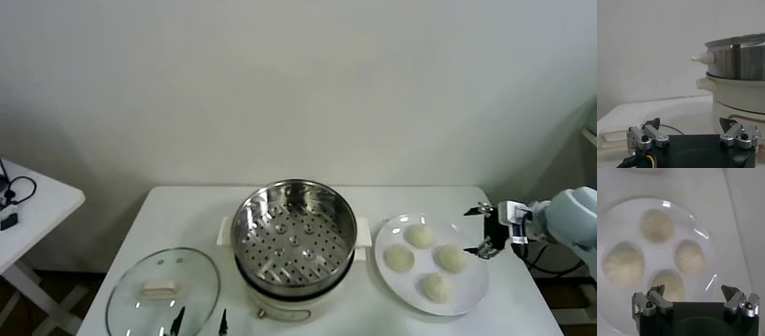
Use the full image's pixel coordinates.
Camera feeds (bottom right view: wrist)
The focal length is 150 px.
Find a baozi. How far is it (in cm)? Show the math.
Pixel: (658, 226)
Opposite edges: (640, 226), (674, 226)
Size in the image = 674 - 640 = 34 px
True size: about 8.3 cm
Depth = focal length * true size / size in the image = 150 * 8.3 / 34 = 36.6 cm
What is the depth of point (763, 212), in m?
0.445
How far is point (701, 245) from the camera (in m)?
0.415
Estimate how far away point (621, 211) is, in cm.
32.5
